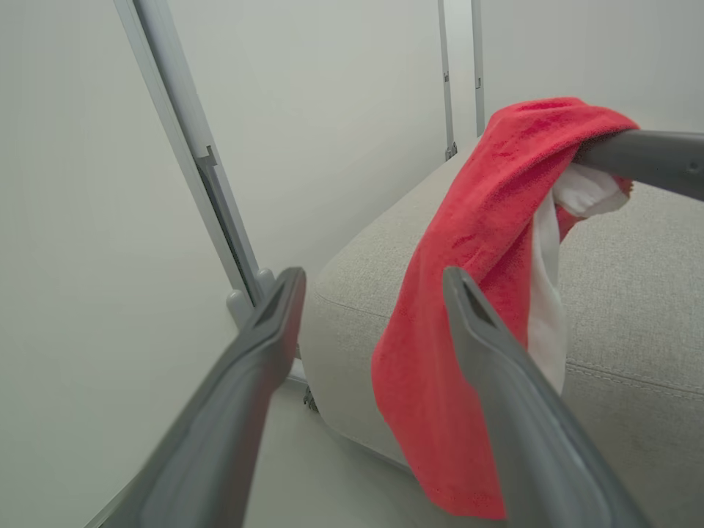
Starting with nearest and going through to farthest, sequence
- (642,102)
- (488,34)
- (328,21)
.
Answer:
(328,21) < (642,102) < (488,34)

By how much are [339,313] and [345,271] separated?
0.212 ft

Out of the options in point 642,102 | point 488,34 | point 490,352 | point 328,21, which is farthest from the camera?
point 488,34

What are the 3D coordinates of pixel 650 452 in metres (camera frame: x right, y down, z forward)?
(0.230, 0.146, 0.251)

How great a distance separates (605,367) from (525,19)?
1.236 m

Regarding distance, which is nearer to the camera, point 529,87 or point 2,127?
point 2,127

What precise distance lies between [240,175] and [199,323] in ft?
0.918

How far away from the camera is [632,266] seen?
0.324m

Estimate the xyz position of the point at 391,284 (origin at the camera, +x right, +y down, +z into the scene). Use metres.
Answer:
(0.047, 0.025, 0.420)

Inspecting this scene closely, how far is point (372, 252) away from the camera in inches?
19.17

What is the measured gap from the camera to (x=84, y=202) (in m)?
0.497

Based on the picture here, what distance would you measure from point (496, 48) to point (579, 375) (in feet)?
4.189

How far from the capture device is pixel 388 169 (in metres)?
1.110

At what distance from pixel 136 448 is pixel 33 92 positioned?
52.4cm

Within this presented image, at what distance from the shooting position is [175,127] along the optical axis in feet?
1.913

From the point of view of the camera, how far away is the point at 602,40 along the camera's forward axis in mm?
980

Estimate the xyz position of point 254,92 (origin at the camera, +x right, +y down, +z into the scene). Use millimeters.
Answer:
(-184, -326, 681)

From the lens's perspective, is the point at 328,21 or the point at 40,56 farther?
the point at 328,21

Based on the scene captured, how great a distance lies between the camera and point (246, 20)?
0.642 m

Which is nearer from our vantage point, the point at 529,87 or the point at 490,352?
the point at 490,352

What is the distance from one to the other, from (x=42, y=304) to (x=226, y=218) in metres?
0.297

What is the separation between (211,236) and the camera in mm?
661

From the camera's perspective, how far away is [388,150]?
109.3cm
